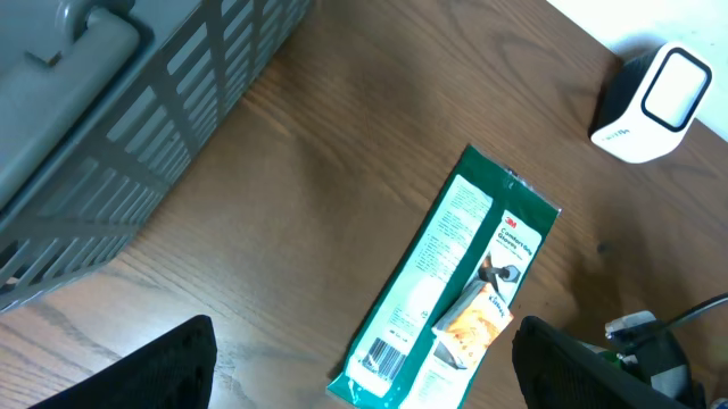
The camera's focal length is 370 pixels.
Prompt: how far is the package at (476, 243) off the gripper centerline, left or right?
Response: 4.7 in to the right

Prompt: How far across, left or right, is the barcode from the jaws?
Response: 0.6 in to the right

Prompt: Going 4.3 in along the direction the fingers point: short of the package at (476, 243) still? Return a boolean.
Response: true

Prompt: how far in front of the tool tip is the barcode, along the approach
Response: 7.3 in

